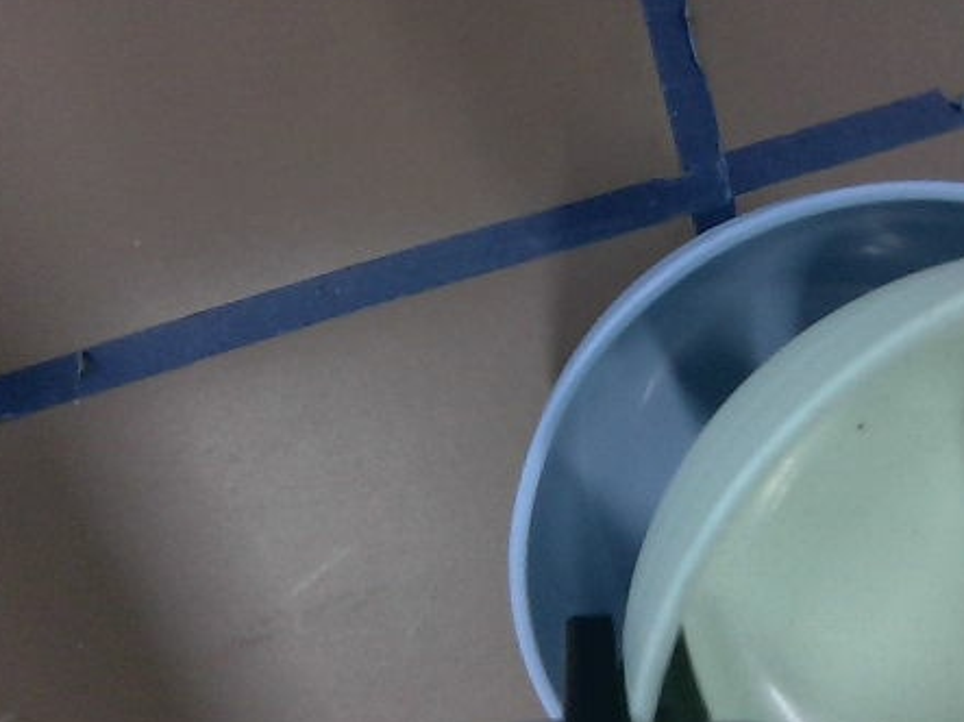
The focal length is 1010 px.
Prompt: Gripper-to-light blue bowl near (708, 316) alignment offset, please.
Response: right by 2.2cm / up by 5.2cm

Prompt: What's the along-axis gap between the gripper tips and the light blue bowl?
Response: 6.0cm

